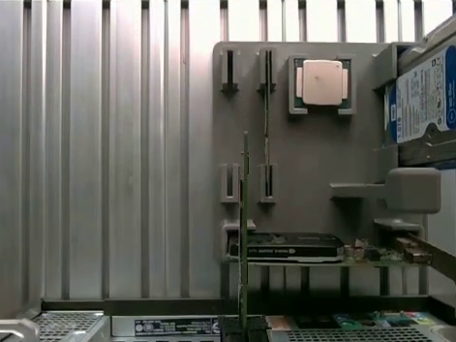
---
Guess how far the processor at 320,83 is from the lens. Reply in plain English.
It's roughly 367 mm from the lens.
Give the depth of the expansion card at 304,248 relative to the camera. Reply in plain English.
298 mm.
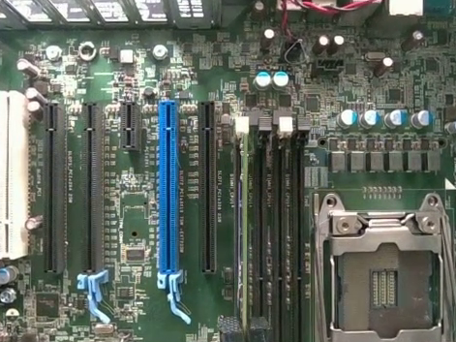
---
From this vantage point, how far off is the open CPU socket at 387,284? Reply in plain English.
206 mm, roughly.
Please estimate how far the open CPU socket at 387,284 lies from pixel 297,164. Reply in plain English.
Around 83 mm.
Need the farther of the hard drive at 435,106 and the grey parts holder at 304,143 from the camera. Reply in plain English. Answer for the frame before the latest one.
The grey parts holder is more distant.
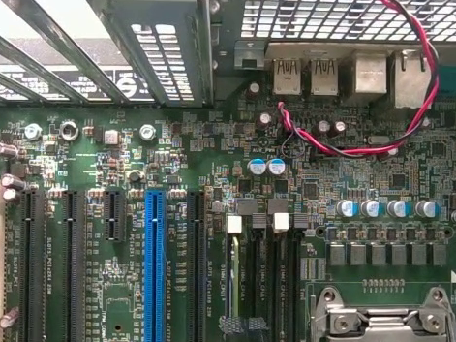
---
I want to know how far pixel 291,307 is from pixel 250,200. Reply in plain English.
About 58 mm, straight-line.
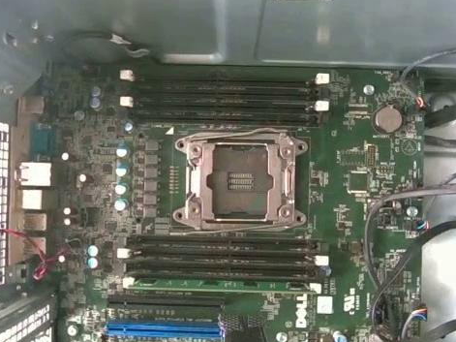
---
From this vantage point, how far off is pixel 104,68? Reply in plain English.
Maybe 310 mm.
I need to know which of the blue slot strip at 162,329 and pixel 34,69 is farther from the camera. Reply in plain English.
The blue slot strip at 162,329, I'd say.
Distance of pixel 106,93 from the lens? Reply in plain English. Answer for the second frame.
I'd estimate 212 mm.
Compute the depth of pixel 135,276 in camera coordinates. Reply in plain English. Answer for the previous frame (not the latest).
193 mm.
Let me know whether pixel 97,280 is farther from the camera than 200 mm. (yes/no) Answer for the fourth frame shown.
Yes
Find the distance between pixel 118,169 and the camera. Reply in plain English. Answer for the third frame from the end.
Maybe 210 mm.
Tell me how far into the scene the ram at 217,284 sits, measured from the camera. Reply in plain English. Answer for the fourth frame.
It's 283 mm away.
